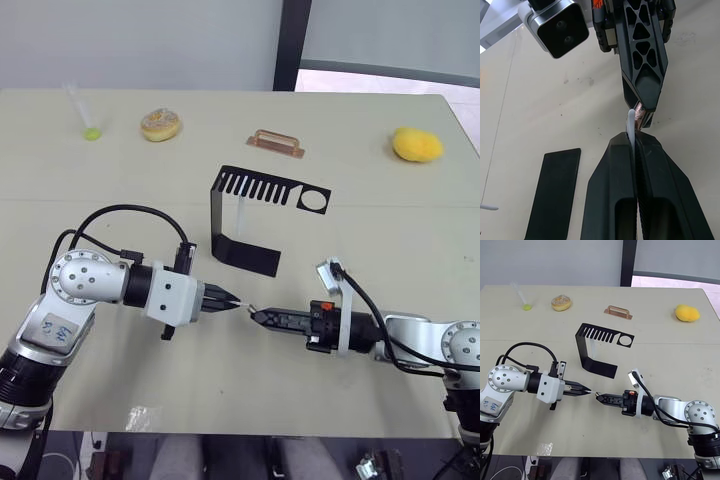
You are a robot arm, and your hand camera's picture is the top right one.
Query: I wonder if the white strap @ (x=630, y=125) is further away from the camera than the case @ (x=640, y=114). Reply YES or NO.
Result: NO
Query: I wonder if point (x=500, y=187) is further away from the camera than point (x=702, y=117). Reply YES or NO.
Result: YES
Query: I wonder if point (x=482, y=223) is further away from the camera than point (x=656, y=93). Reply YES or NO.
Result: YES
